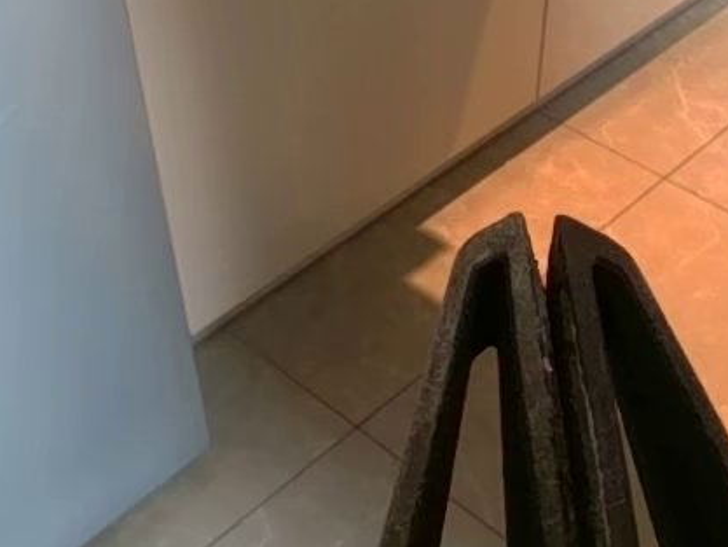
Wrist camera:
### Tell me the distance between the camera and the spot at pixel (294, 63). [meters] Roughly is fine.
1.1 m

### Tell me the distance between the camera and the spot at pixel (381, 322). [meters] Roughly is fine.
1.3 m

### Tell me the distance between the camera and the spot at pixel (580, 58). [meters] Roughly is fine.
1.5 m

